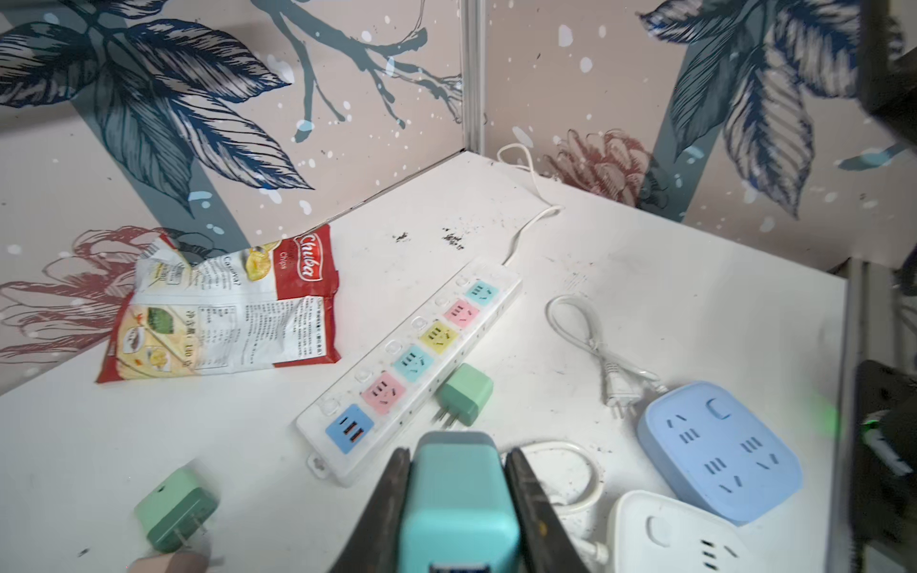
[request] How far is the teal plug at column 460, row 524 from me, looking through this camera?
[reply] 6.5cm
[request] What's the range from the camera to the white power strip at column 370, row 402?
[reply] 31.8cm
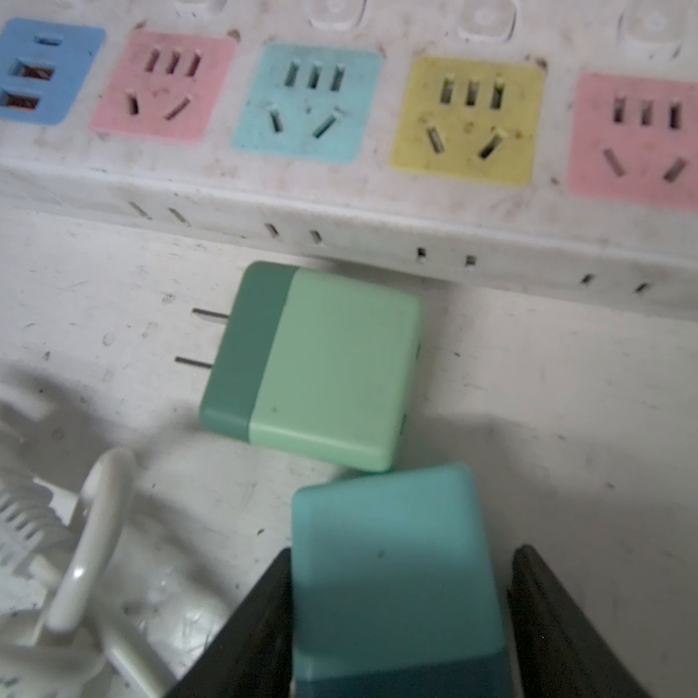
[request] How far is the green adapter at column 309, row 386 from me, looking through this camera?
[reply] 8.6cm
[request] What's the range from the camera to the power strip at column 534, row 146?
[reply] 9.2cm
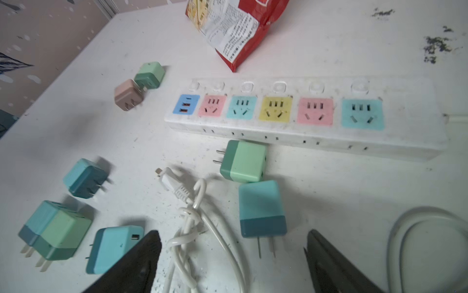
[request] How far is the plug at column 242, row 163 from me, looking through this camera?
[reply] 17.6cm
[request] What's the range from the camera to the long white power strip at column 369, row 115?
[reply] 15.9cm
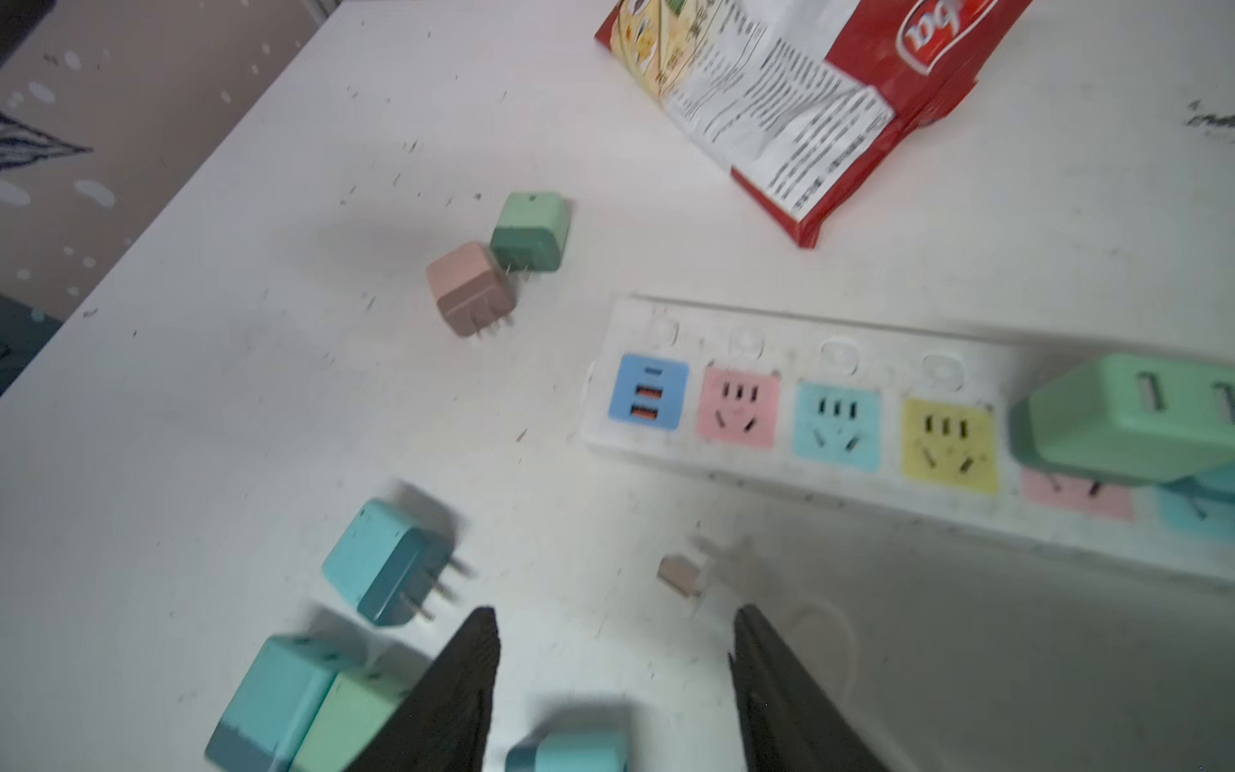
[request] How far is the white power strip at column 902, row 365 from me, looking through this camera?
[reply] 19.4cm
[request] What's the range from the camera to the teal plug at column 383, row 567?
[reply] 20.1cm
